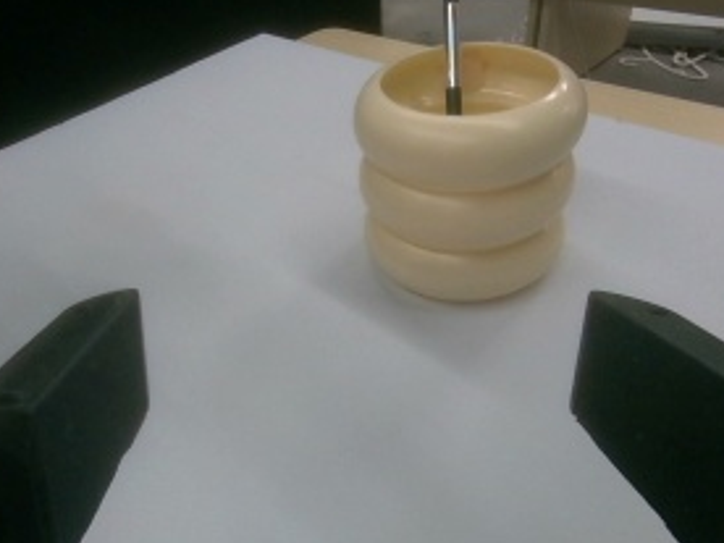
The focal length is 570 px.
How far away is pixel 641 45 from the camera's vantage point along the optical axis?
2.165 m

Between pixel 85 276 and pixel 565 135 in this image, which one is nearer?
pixel 565 135

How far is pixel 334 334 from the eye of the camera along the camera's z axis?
11.19 inches

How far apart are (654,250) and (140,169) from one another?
34.8 cm

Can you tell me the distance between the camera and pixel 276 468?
0.231 meters

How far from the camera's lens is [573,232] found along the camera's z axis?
1.091 feet

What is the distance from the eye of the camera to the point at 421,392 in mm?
255

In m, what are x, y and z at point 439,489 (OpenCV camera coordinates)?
(0.029, 0.083, 0.221)

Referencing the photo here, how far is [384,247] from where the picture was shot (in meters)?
0.294

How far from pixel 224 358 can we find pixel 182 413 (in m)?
0.035

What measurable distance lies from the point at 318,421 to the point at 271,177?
0.684ft

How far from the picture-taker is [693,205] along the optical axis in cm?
34.3

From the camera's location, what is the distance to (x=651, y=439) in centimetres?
8.5

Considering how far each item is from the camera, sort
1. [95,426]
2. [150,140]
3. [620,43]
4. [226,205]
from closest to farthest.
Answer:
[95,426] → [226,205] → [150,140] → [620,43]

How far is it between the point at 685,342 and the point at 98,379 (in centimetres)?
8.0

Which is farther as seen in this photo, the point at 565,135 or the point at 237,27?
the point at 237,27

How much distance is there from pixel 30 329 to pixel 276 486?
17.8cm

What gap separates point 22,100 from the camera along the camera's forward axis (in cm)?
85.3

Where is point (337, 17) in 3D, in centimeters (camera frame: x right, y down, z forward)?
(-6.0, -58.6, 132.0)

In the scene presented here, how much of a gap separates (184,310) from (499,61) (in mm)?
208

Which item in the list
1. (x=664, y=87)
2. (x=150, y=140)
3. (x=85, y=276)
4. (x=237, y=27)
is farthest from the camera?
(x=664, y=87)

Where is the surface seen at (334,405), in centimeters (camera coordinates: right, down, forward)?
(-1.3, 5.9, 25.3)
